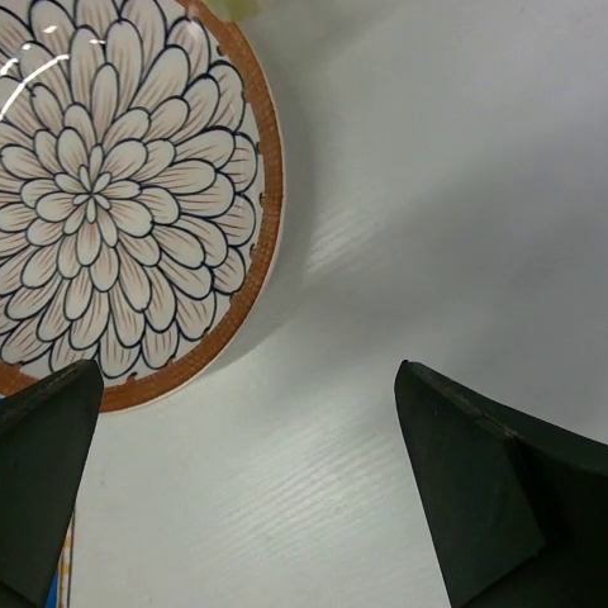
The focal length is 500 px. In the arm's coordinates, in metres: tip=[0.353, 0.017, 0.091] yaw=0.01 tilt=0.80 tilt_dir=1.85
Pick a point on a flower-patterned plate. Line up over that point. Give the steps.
Flower-patterned plate: pixel (81, 170)
Where the gripper would land: (297, 330)
Gap right in the image ≈ -0.105 m
Gap up in the image ≈ 0.077 m
Image right, in the arm's axes = (cos(yaw), sin(yaw)) = (cos(0.01), sin(0.01)) = (1.000, 0.010)
Image up, in the arm's axes = (-sin(yaw), cos(yaw)) = (-0.010, 1.000)
Move = gap right × image right + gap up × image up = -0.105 × (1.000, 0.010) + 0.077 × (-0.010, 1.000) = (-0.106, 0.076) m
Goal = tip + move = (0.353, 0.017) + (-0.106, 0.076) = (0.247, 0.093) m
Length of the move = √((-0.106)² + 0.076²) = 0.130 m
Lined up already (within 0.02 m)? 0.130 ≥ 0.02, so no
